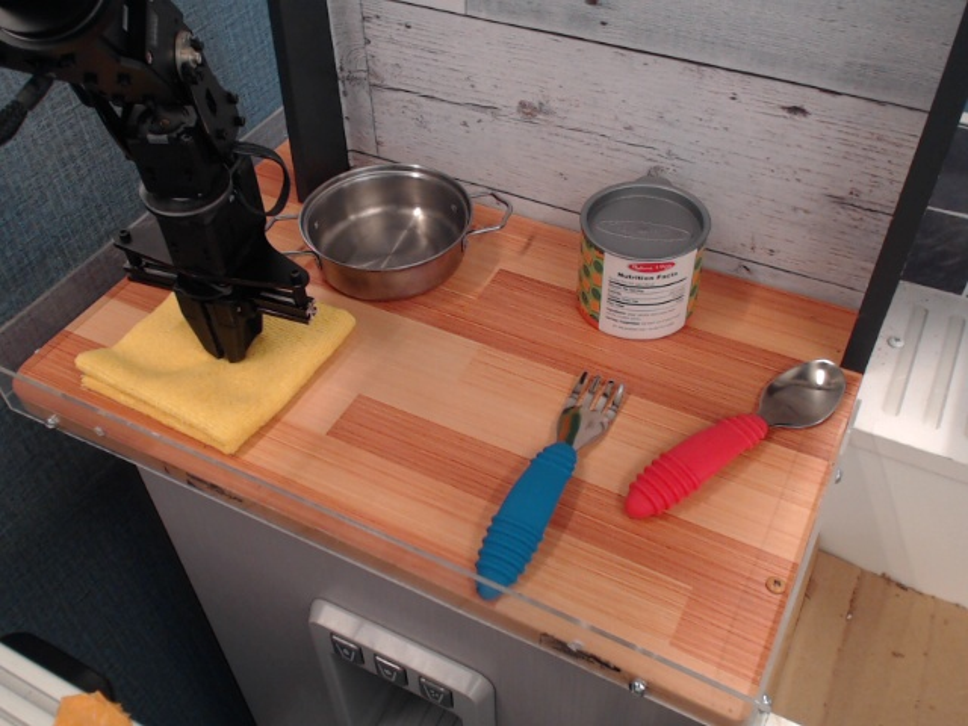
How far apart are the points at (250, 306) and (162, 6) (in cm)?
15.8
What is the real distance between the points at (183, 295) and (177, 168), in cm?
8.3
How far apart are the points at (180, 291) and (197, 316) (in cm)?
1.8
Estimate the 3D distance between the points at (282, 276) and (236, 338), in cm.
5.4
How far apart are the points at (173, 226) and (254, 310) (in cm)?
6.4
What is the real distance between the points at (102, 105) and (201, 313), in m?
0.12
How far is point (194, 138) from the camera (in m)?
0.38
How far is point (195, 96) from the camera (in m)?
0.36
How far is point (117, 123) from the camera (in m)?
0.39
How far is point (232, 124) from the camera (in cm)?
41.0
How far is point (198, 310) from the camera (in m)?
0.46
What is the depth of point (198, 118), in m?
0.37
